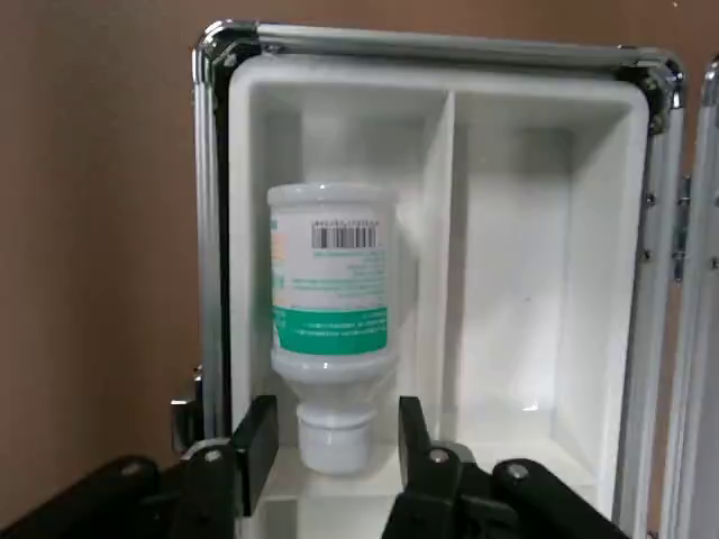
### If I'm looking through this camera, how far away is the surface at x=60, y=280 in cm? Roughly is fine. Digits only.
24

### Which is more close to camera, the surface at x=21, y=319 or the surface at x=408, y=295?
surface at x=408, y=295

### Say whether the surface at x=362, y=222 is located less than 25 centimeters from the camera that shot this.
yes

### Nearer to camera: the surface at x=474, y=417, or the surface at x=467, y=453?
surface at x=467, y=453

